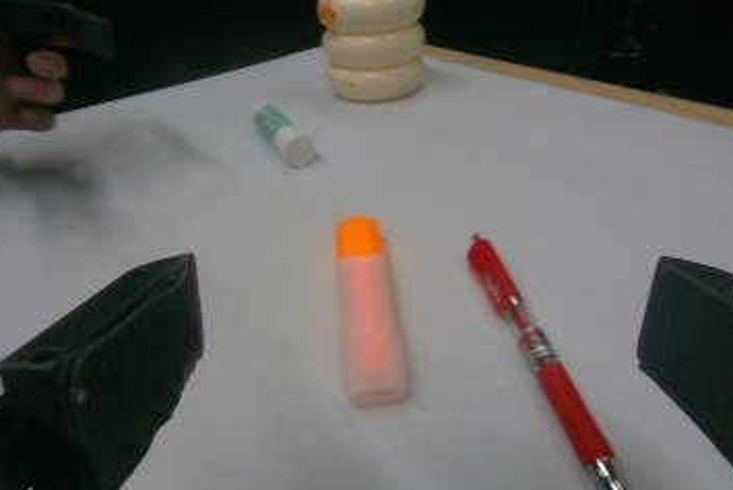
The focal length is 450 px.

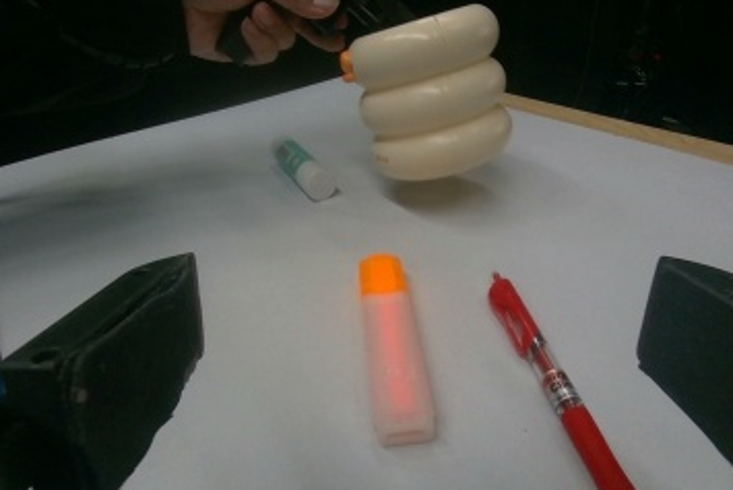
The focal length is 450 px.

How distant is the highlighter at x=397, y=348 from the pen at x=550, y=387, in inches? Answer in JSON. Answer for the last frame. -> {"answer_in": 2.7}
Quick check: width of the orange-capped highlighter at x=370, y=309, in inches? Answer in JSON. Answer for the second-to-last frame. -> {"answer_in": 1.0}
